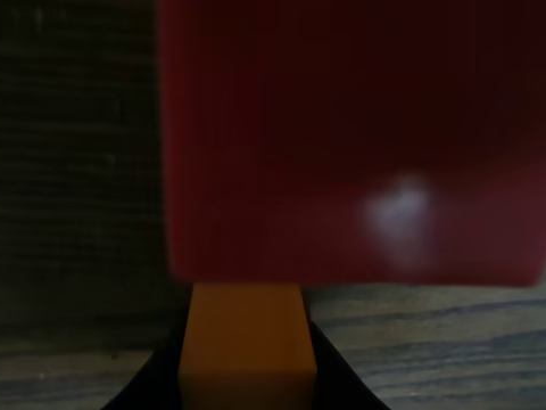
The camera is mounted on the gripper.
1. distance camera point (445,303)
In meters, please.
0.097 meters.
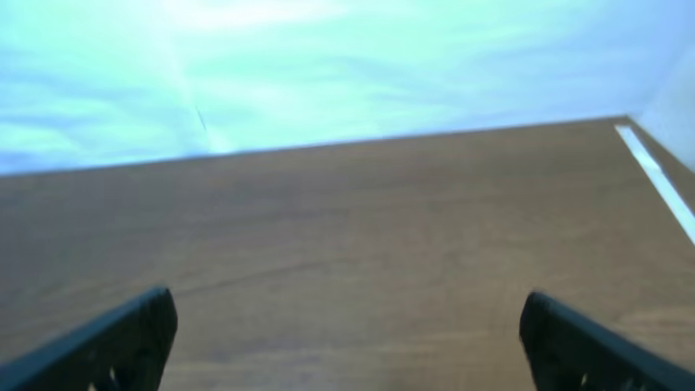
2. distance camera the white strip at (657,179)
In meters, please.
0.570 meters.
